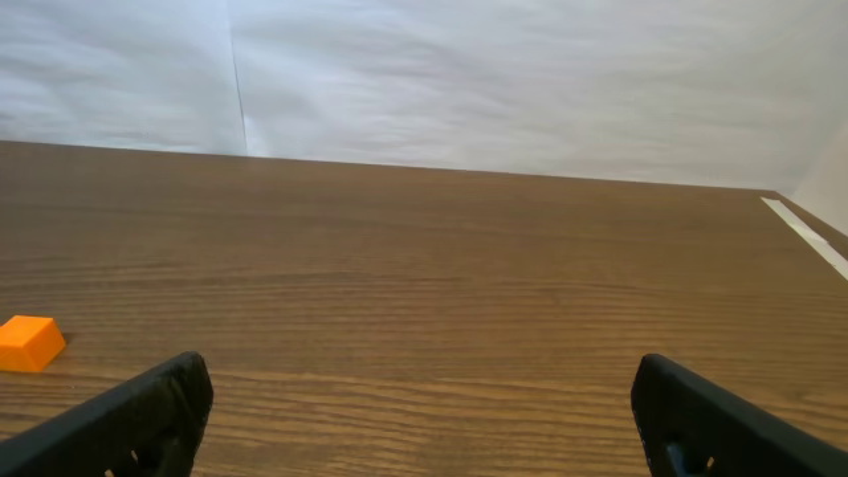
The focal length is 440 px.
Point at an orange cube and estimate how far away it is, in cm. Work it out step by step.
Location: (27, 341)
Edges: (33, 316), (33, 371)
Apparent size = 371 - 316 = 55 px
Real size ≈ 3.8 cm
Distance = focal length * real size / apparent size = 440 * 3.8 / 55 = 30.4 cm
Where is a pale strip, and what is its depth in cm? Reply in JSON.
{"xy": [802, 228], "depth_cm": 57.8}
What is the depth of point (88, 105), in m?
0.584
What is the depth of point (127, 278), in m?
0.384
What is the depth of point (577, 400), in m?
0.313
